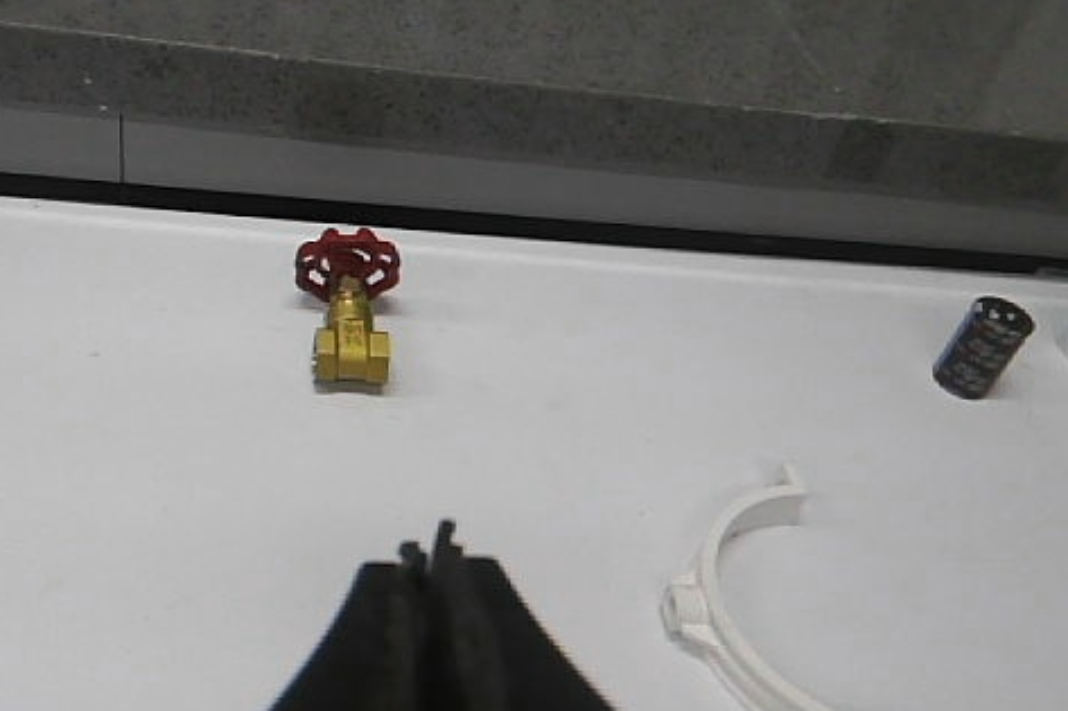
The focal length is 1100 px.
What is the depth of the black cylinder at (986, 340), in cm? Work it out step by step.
True span ~ 5.4 cm
Edges: (953, 394), (1011, 302)
Apparent span = sqrt((1011 - 953)**2 + (394 - 302)**2) = 109 px
Depth = focal length * true span / apparent span = 1100 * 5.4 / 109 = 54.5 cm
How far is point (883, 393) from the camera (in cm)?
57.4
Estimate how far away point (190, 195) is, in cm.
60.0
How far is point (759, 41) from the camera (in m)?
0.604
